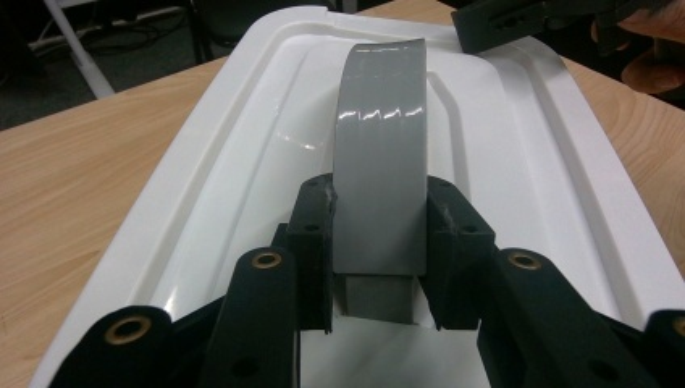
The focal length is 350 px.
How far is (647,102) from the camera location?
40.3cm

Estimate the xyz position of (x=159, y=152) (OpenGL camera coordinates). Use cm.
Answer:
(-17.2, 3.9, -32.7)

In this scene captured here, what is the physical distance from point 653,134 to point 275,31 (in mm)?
402

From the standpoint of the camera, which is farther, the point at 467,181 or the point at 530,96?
the point at 530,96

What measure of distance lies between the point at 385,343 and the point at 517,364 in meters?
0.039

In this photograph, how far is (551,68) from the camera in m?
0.191

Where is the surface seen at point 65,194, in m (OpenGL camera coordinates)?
(-0.232, 0.000, -0.291)

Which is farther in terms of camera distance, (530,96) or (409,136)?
(530,96)

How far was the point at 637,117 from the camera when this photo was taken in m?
0.385

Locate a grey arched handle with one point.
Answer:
(380,154)

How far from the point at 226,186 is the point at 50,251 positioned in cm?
21.9

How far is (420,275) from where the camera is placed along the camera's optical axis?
0.310 feet

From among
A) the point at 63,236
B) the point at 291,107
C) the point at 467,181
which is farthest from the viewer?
the point at 63,236

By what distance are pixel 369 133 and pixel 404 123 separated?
0.034ft

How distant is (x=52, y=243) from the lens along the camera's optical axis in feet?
0.857

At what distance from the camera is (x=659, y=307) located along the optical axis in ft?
0.308

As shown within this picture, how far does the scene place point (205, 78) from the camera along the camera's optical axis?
1.335ft

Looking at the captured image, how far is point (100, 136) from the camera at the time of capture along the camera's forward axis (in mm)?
338
